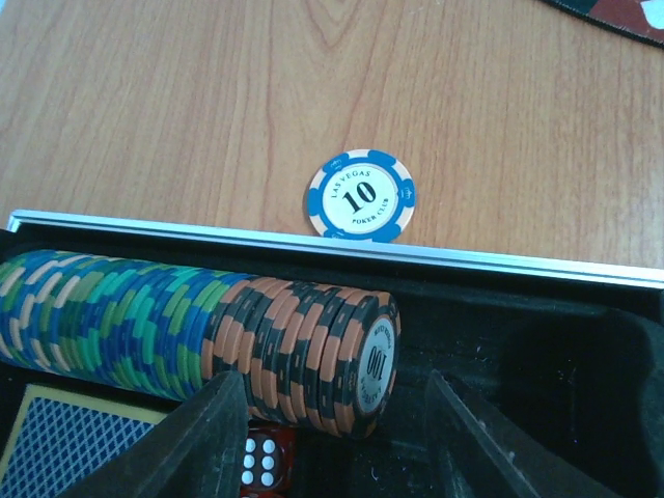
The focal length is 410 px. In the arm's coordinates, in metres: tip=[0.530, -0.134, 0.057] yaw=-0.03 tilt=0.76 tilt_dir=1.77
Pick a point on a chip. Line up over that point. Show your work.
Chip: pixel (363, 197)
Spot straight below the gripper: (334, 398)
Gap right in the picture ≈ 0.003 m
Gap up in the picture ≈ 0.068 m
Picture right, in the arm's axes = (cos(yaw), sin(yaw)) = (cos(-0.03), sin(-0.03)) = (1.000, -0.030)
Picture up, in the arm's axes = (-sin(yaw), cos(yaw)) = (0.030, 1.000)
Move = gap right · picture right + gap up · picture up = 0.003 · (1.000, -0.030) + 0.068 · (0.030, 1.000) = (0.005, 0.068) m
Goal = tip + move = (0.530, -0.134) + (0.005, 0.068) = (0.535, -0.066) m
Distance to move = √(0.005² + 0.068²) = 0.068 m
Lined up already (within 0.02 m)? 0.068 ≥ 0.02, so no
